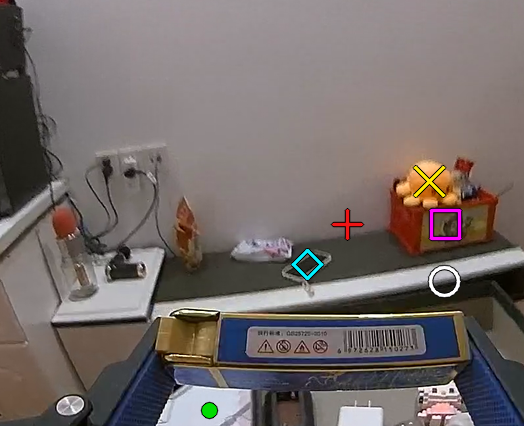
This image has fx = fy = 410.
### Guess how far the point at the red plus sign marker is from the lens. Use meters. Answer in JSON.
{"value_m": 1.40}

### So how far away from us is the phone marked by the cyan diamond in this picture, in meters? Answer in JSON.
{"value_m": 1.24}

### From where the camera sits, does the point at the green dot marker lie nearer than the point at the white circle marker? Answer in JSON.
{"value": true}

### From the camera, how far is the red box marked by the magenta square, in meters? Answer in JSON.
{"value_m": 1.19}

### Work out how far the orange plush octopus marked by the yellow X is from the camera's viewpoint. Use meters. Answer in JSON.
{"value_m": 1.16}

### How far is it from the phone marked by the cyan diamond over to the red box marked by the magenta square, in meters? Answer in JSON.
{"value_m": 0.46}

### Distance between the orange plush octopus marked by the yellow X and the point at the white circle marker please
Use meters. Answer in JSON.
{"value_m": 0.31}

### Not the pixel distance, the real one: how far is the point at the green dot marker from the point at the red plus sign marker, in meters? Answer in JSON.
{"value_m": 1.11}

